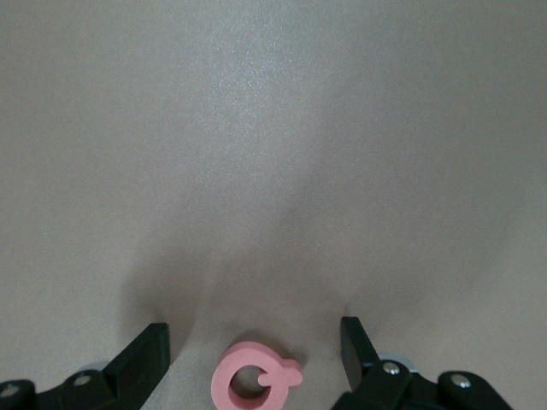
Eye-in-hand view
Depth to the point at (155,369), please.
1: 26.5 centimeters
2: 13.5 centimeters
2
In this picture, how far from the camera is the point at (334,49)?
1: 108.7 centimeters
2: 15.3 centimeters
3: 56.5 centimeters
4: 29.4 centimeters
2
What's the camera's distance to the point at (44,177)?
1: 14.9 centimeters
2: 3.7 centimeters
3: 5.8 centimeters
4: 9.3 centimeters
1
How far does the camera sit from the point at (437,69)?
1: 15.3 centimeters
2: 31.7 centimeters
1
Please tell me the depth of the point at (306,117) as seen from the camera.
1: 15.2 centimeters
2: 5.2 centimeters
3: 8.9 centimeters
4: 3.1 centimeters
1
